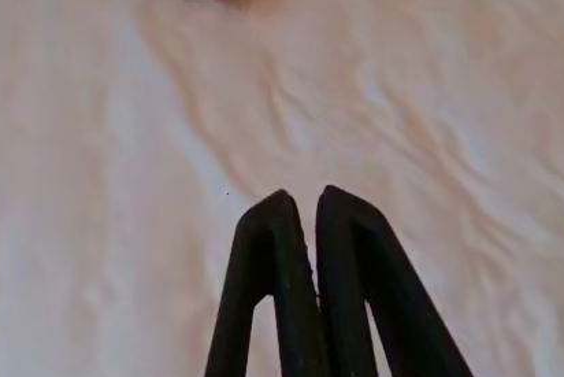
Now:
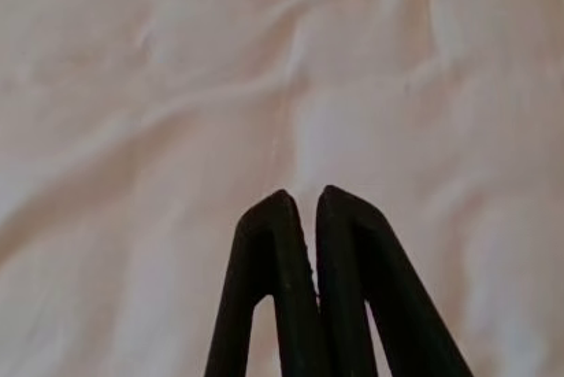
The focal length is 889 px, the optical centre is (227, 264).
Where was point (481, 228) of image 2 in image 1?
out of view
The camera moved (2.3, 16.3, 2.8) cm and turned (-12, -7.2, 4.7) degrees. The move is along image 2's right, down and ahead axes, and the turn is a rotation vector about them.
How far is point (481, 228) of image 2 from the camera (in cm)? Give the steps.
In image 1: out of view, so can't triangulate
Depth ≈ 32.2 cm
